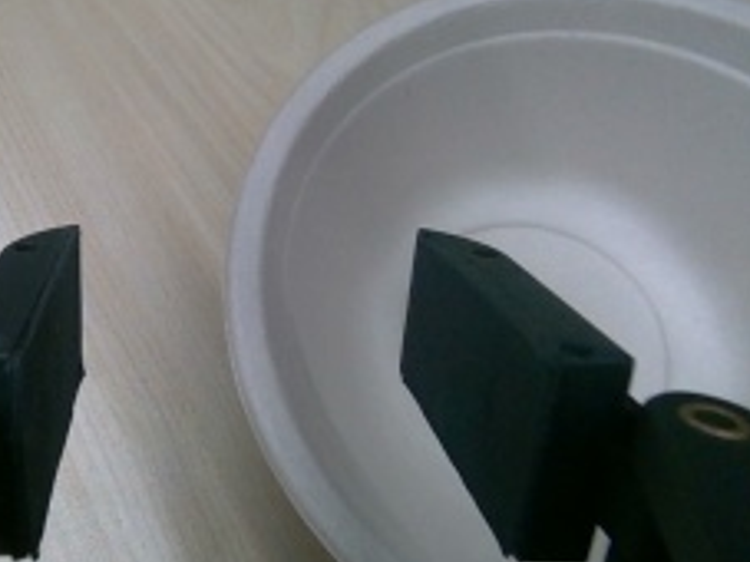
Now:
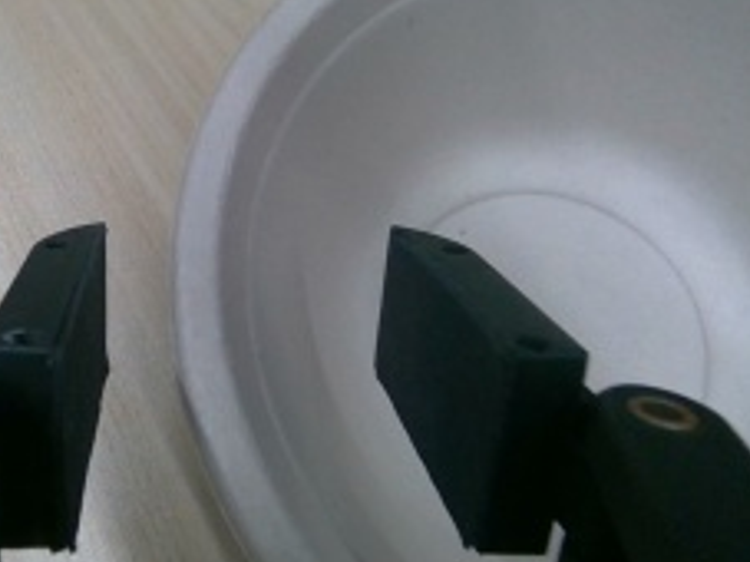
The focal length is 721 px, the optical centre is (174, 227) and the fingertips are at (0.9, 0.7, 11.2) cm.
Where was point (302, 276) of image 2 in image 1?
[327, 294]
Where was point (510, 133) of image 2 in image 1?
[497, 176]
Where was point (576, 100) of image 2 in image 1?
[550, 149]
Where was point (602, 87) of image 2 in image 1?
[570, 138]
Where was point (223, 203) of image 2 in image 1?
[265, 233]
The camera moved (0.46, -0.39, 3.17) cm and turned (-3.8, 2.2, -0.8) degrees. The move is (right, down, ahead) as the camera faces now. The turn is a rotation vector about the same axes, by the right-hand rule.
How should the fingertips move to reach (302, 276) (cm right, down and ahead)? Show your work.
In image 1: (327, 294)
Lens distortion: small
With the camera's turn undone = (327, 294) rotated by (3.8, -2.2, 0.8) degrees = (297, 248)
Disparity in y = 248 - 276 = -28 px
Pixels from centre = 248 - 227 = 21 px
Depth = (focal length * move down - pixels from centre * move ahead) / disparity = (721 * (-0.39) - 21 * 3.17) / (-28) = (-281.19 - 66.57) / (-28) = -347.76 / (-28) = 12.4 cm
Right of the camera = (x - centre x) * depth / focal length = (302 - 174) * 12.4 / 721 = 2.2 cm
Down from the camera = (y - centre y) * depth / focal length = (276 - 227) * 12.4 / 721 = 0.8 cm
From the fingertips = (right, down, depth) - fingertips = (2.2, 0.8, 12.4) - (0.9, 0.7, 11.2) = (1.3, 0.1, 1.2) cm
Between the fingers? maybe
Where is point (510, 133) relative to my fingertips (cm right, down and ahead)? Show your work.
In image 1: (497, 176)
Lens distortion: small
With the camera's turn undone = (497, 176) rotated by (3.8, -2.2, 0.8) degrees = (467, 133)
Disparity in x = 467 - 510 = -43 px
Pixels from centre = 467 - 174 = 293 px
Depth = (focal length * move right - pixels from centre * move ahead) / disparity = (721 * 0.46 - 293 * 3.17) / (-43) = (331.66 - 928.81) / (-43) = -597.15 / (-43) = 13.9 cm
Right of the camera = (x - centre x) * depth / focal length = (510 - 174) * 13.9 / 721 = 6.5 cm
Down from the camera = (y - centre y) * depth / focal length = (133 - 227) * 13.9 / 721 = -1.8 cm
From the fingertips = (right, down, depth) - fingertips = (6.5, -1.8, 13.9) - (0.9, 0.7, 11.2) = (5.6, -2.5, 2.7) cm
Between the fingers? no
